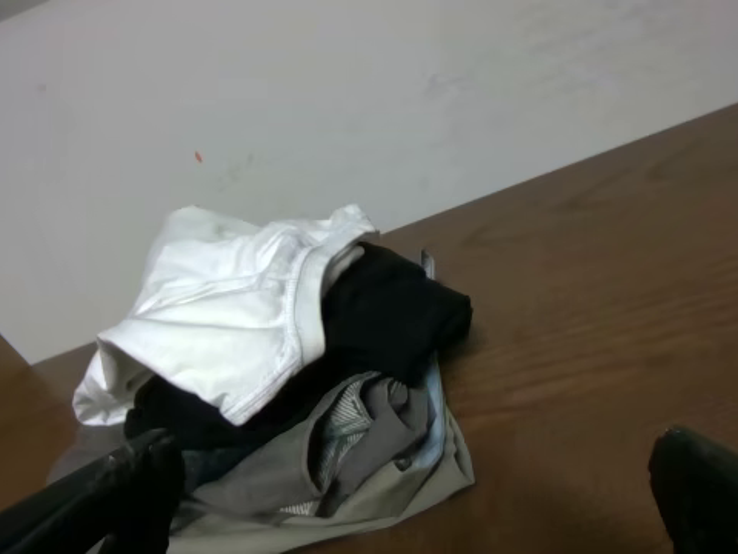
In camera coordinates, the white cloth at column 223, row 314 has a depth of 297 millimeters.
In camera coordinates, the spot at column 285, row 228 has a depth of 363 millimeters.
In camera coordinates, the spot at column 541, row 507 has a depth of 252 millimeters.
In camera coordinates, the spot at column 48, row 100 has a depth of 562 millimeters.
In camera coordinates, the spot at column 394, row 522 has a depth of 275 millimeters.
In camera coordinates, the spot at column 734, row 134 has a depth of 493 millimeters.
